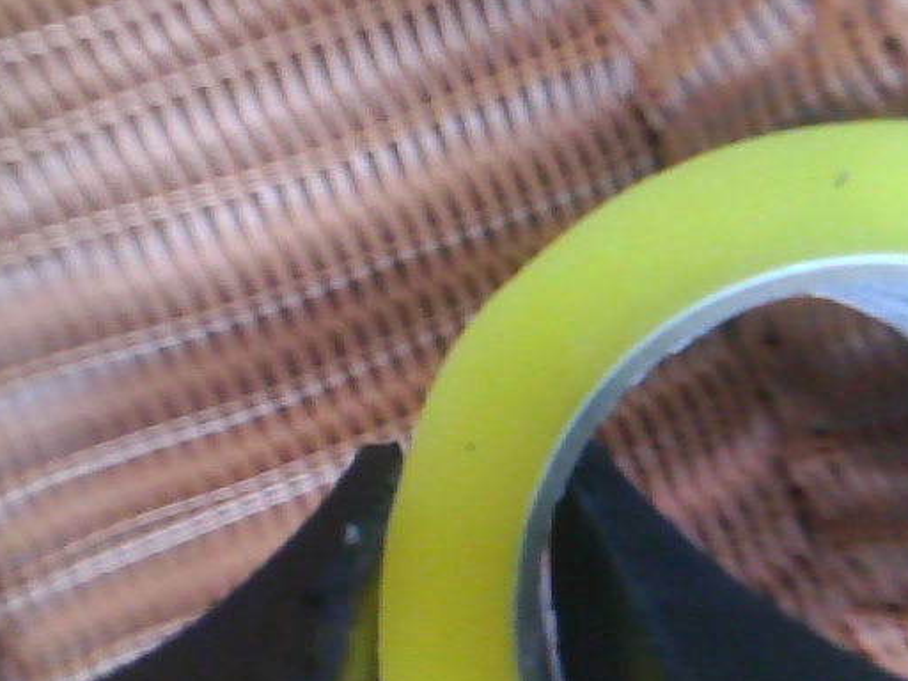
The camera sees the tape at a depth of 3.7 inches.
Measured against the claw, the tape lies right.
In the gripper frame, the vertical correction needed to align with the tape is 1.8 inches up.
